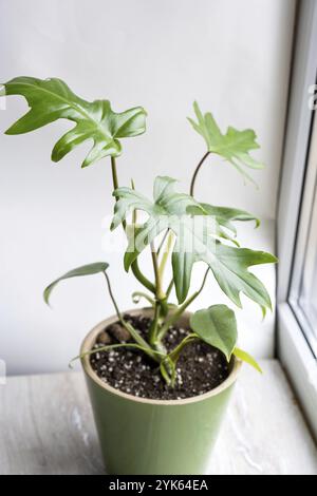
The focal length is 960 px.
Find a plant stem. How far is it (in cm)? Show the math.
Pixel: (134, 263)
Edge pixels: (111, 156), (152, 292)
Span in the image = √((152 - 111)² + (292 - 156)²) = 142 px
Actual span ≈ 13.2 cm
Depth = focal length × actual span / span in the image = 960 × 13.2 / 142 = 89.2 cm
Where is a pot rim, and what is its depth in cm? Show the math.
Pixel: (131, 397)
Edge pixels: (80, 348), (226, 388)
Span in the image = √((226 - 80)² + (388 - 348)²) = 151 px
Actual span ≈ 14.7 cm
Depth = focal length × actual span / span in the image = 960 × 14.7 / 151 = 93.5 cm
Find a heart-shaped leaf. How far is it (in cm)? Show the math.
Pixel: (75, 274)
Edge pixels: (43, 292), (106, 262)
Span in the image = √((106 - 43)² + (292 - 262)²) = 70 px
Actual span ≈ 6.5 cm
Depth = focal length × actual span / span in the image = 960 × 6.5 / 70 = 89.1 cm
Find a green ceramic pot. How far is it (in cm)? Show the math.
Pixel: (155, 423)
Edge pixels: (90, 396), (212, 444)
Span in the image = √((212 - 90)² + (444 - 396)²) = 131 px
Actual span ≈ 12.2 cm
Depth = focal length × actual span / span in the image = 960 × 12.2 / 131 = 89.4 cm
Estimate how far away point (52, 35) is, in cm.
92.8
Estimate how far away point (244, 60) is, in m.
0.966
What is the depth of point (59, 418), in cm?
102.1
